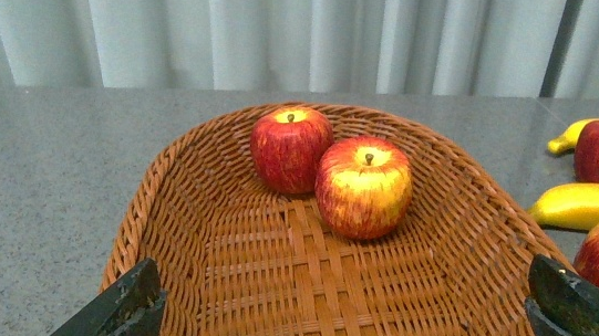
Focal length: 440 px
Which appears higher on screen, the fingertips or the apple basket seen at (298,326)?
The fingertips

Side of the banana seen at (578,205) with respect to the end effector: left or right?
right

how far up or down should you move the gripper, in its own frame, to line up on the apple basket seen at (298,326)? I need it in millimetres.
down 142

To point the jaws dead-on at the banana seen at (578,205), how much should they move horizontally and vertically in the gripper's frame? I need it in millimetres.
right 220, then down 133

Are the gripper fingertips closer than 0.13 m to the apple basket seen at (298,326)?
No

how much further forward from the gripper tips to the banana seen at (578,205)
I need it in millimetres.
216

